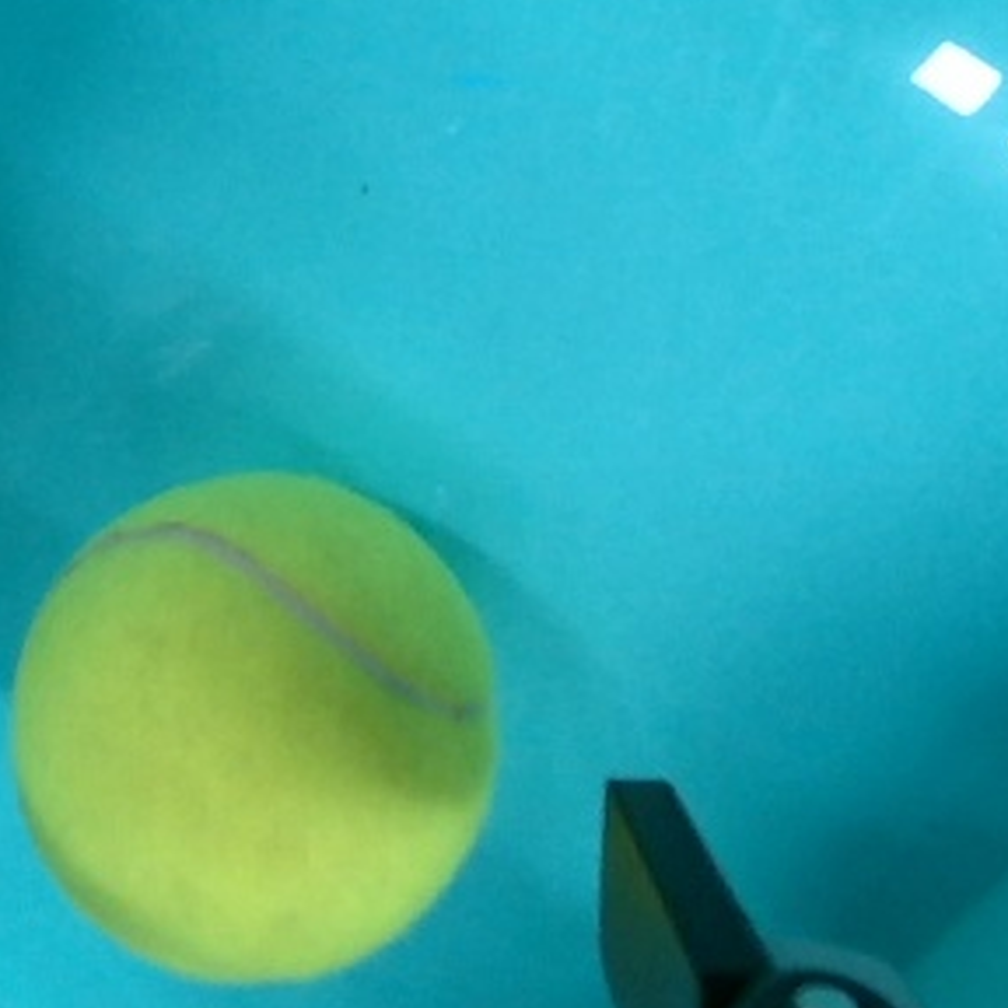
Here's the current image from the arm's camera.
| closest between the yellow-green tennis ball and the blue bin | the yellow-green tennis ball |
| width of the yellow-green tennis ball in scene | 5.8 cm |
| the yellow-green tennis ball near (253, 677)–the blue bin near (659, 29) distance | 10.3 cm |
